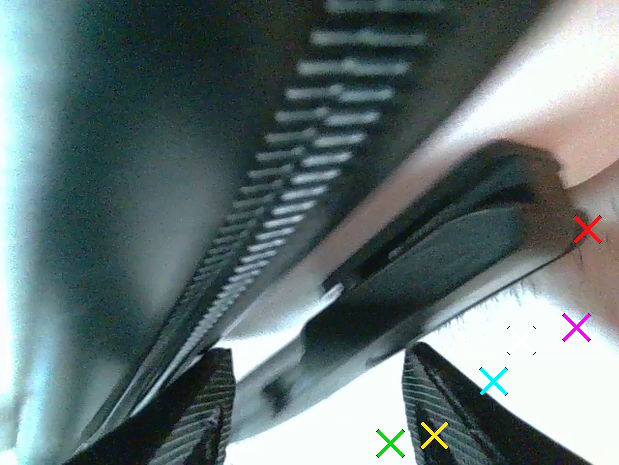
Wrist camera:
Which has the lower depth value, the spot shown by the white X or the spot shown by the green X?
That would be the spot shown by the white X.
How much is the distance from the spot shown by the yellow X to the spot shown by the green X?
Somewhere around 9.0cm.
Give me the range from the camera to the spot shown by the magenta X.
The spot shown by the magenta X sits about 10.1cm away.
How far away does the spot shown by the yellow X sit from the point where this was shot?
Looks like 7.6cm.
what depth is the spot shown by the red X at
About 9.9cm.
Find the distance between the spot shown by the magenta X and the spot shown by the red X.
2.7cm
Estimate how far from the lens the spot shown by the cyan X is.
11.9cm or so.
